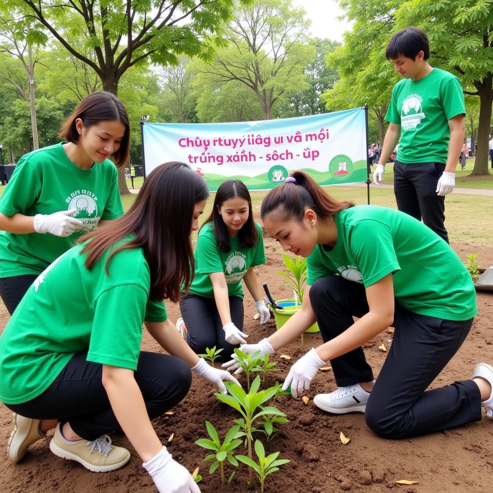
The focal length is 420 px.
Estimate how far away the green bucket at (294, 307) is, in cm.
303.7
